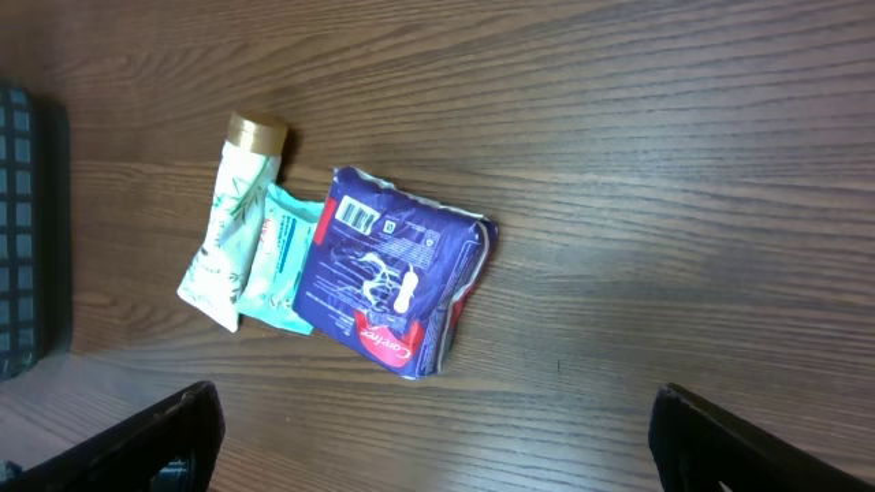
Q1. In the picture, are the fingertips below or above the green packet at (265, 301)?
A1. below

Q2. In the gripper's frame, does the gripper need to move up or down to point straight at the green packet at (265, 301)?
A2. down

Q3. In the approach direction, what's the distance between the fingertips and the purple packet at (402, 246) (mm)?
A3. 214 mm

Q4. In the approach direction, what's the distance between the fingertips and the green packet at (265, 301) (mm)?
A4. 279 mm

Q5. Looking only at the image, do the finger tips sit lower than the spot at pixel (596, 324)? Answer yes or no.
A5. yes

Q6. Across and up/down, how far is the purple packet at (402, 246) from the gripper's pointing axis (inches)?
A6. left by 0.9 in; down by 2.4 in

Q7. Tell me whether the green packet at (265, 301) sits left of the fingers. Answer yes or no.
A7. yes

